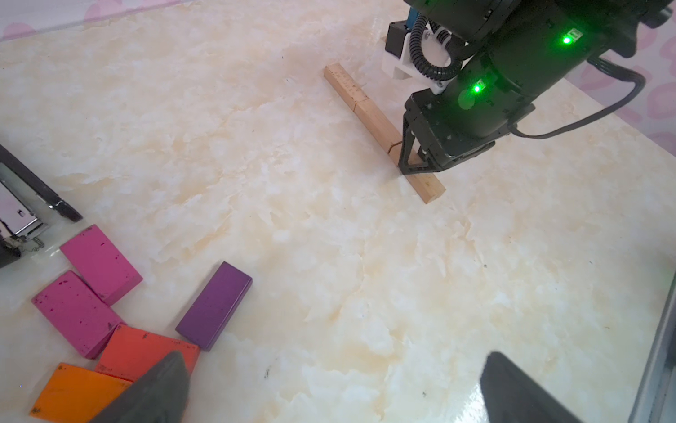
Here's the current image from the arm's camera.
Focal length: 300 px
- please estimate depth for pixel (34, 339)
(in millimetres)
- It's about 223 mm away.
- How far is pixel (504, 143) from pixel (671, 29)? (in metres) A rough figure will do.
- It's about 0.35 m.
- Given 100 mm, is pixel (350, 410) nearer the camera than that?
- No
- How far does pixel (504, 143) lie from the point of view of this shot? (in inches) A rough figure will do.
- Close to 17 in.
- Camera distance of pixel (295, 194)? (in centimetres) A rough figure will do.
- Somewhere near 32 cm.
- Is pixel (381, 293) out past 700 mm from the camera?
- No
